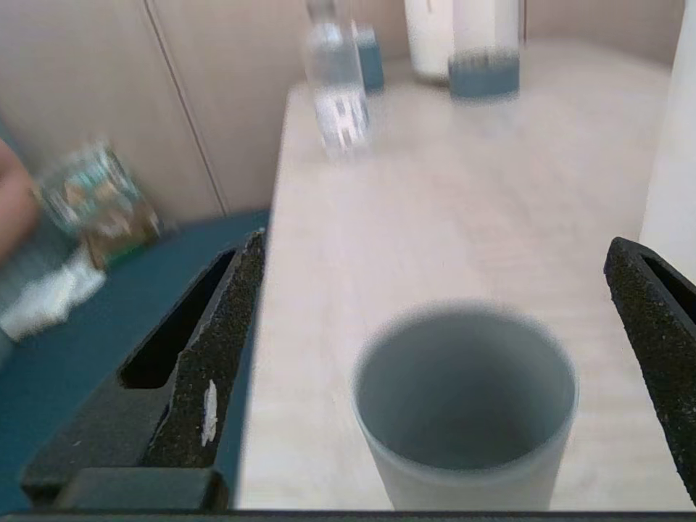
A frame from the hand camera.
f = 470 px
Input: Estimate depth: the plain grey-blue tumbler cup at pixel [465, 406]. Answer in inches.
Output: 7.8 in.
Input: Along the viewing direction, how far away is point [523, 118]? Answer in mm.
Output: 655 mm.
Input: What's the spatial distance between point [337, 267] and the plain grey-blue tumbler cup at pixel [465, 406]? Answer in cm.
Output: 23.8 cm.
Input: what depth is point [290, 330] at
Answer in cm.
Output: 36.0 cm.
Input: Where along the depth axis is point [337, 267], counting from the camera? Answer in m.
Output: 0.422 m.
